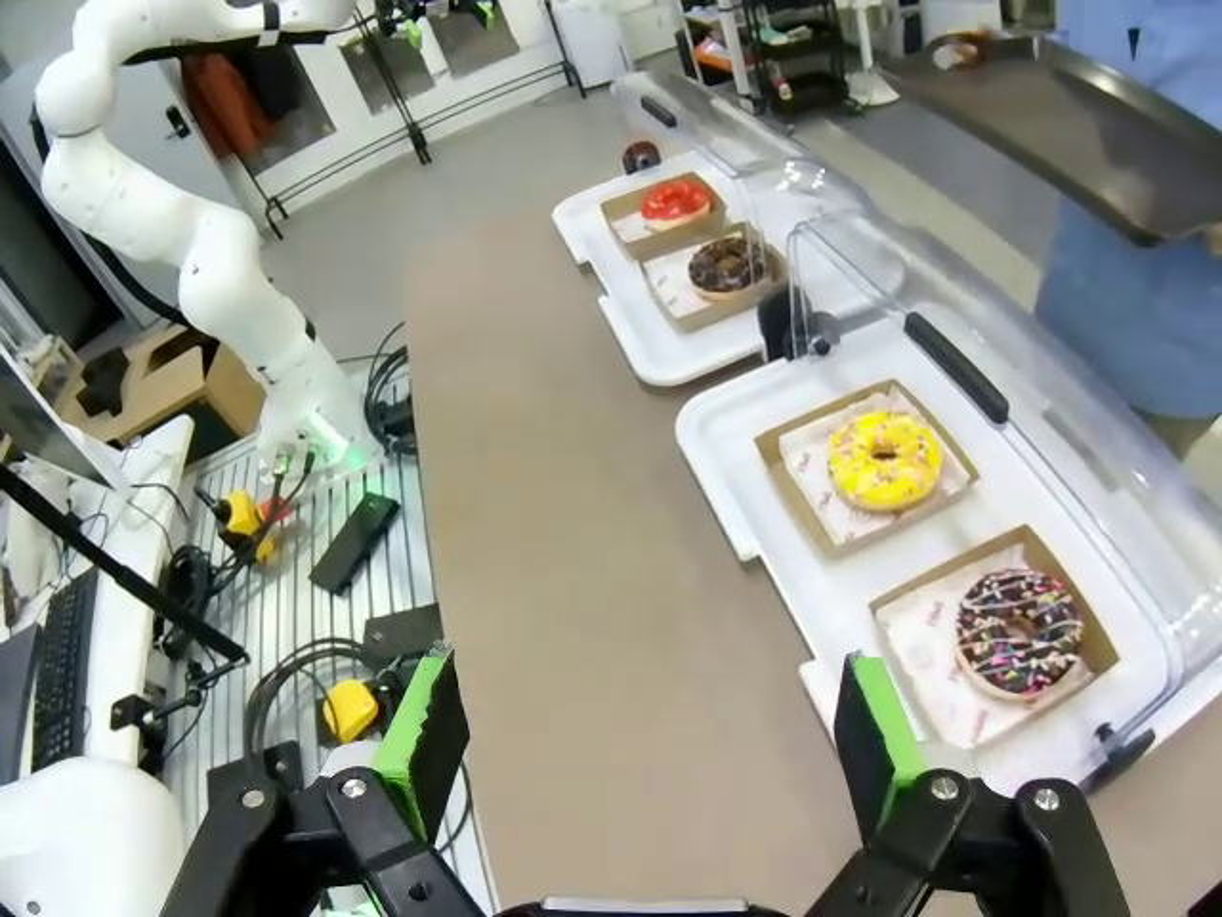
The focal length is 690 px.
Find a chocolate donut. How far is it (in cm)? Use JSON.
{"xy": [1020, 625], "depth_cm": 39.8}
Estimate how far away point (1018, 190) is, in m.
2.114
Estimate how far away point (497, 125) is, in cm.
368.2
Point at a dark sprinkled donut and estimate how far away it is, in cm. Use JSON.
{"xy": [728, 266], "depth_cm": 74.2}
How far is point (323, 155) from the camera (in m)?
3.711
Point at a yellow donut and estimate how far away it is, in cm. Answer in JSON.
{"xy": [884, 459], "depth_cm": 54.3}
